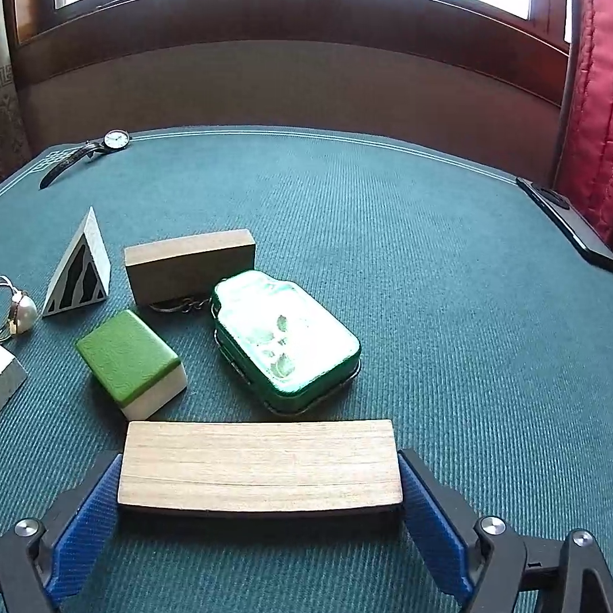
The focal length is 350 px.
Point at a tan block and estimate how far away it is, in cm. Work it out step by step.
Location: (191, 267)
Edges: (129, 277), (254, 253)
Size in pixels = sqrt((254 - 129)^2 + (277 - 253)^2) = 127 px
Real size: about 5.8 cm
Distance from the camera = focal length * real size / size in pixels = 350 * 5.8 / 127 = 16.0 cm
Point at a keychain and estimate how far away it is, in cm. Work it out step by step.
Location: (289, 342)
Edges: (236, 369), (320, 304)
Size in pixels = sqrt((320 - 236)^2 + (369 - 304)^2) = 106 px
Real size: about 4.2 cm
Distance from the camera = focal length * real size / size in pixels = 350 * 4.2 / 106 = 13.9 cm
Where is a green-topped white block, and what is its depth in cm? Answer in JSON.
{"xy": [134, 362], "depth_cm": 12.5}
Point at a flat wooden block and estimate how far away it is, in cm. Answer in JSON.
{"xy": [260, 465], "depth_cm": 10.5}
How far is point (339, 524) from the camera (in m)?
0.11
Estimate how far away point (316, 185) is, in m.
0.25
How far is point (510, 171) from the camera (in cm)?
43.5
